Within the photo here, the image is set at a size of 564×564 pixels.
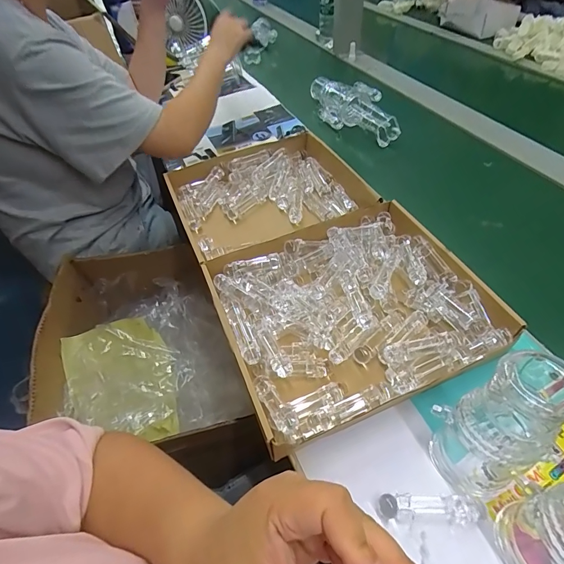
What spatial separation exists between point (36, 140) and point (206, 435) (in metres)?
0.578

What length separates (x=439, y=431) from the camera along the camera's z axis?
0.403 m

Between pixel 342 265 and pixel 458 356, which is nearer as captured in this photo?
pixel 458 356

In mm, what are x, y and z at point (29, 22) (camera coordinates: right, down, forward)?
(-395, -406, 589)

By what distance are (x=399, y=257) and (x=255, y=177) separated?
0.320 metres

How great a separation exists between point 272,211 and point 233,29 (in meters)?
0.440

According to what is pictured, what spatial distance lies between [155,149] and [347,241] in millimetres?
413

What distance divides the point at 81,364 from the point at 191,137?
1.599 feet

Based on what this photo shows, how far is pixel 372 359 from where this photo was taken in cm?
46.7

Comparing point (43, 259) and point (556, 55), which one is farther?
point (556, 55)

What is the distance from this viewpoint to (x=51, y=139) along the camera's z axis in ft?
2.139

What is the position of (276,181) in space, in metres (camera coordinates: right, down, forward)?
(-0.010, -0.191, 0.712)

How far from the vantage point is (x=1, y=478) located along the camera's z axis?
21.9 centimetres

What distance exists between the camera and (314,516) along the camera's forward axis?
172 millimetres

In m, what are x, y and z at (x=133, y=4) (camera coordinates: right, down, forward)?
(-0.509, -0.952, 1.291)

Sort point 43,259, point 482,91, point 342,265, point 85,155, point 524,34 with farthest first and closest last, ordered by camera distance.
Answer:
point 482,91 → point 524,34 → point 43,259 → point 85,155 → point 342,265

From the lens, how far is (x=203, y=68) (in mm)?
743

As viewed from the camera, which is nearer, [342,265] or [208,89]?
[342,265]

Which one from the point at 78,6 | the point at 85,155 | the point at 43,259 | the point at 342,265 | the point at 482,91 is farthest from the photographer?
the point at 482,91

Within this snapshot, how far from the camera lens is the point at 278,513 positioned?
0.589 ft

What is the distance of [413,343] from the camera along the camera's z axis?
443 mm

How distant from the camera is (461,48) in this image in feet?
4.174

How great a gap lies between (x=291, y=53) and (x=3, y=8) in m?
0.968
